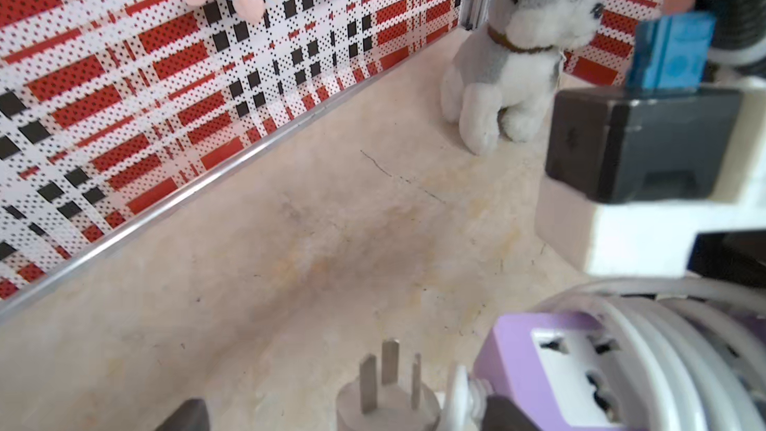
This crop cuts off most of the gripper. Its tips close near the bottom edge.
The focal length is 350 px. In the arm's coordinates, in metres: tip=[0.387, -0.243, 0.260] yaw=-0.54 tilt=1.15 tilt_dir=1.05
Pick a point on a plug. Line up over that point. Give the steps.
Plug: pixel (388, 417)
Where the gripper would land: (348, 430)
Offset right in the image ≈ 0.014 m
Offset up in the image ≈ 0.004 m
Image right, in the arm's axes = (cos(yaw), sin(yaw)) = (cos(-0.54), sin(-0.54)) = (0.858, -0.514)
Image up, in the arm's axes = (-sin(yaw), cos(yaw)) = (0.514, 0.858)
Move = offset right × image right + offset up × image up = 0.014 × (0.858, -0.514) + 0.004 × (0.514, 0.858) = (0.014, -0.004) m
Target = tip + move = (0.387, -0.243) + (0.014, -0.004) = (0.401, -0.247) m
Length of the move = √(0.014² + (-0.004)²) = 0.015 m
Already lined up (within 0.02 m)? 0.015 < 0.02, so yes
